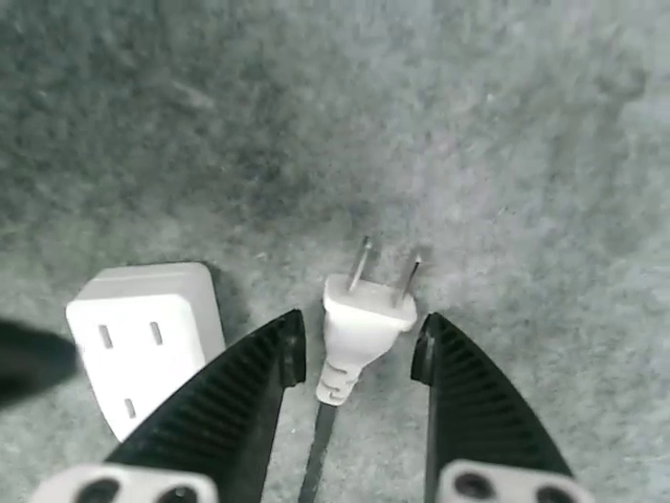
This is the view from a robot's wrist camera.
Quick one: depth of the point at column 637, row 145? Report lengths in centimetres. Return JSON.
=> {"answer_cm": 12.3}
Quick one: depth of the point at column 72, row 180? Report lengths in centimetres. Return JSON.
=> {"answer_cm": 12.2}
Quick one: depth of the plug at column 366, row 314? Report lengths in centimetres. Return JSON.
=> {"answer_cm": 12.8}
Quick one: depth of the point at column 184, row 256? Report lengths in centimetres. Return JSON.
=> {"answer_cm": 13.2}
Quick one: depth of the point at column 395, row 224? Report lengths in centimetres. Return JSON.
=> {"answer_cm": 13.0}
Quick one: depth of the point at column 517, row 296? Report lengths in centimetres. Return JSON.
=> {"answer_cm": 14.1}
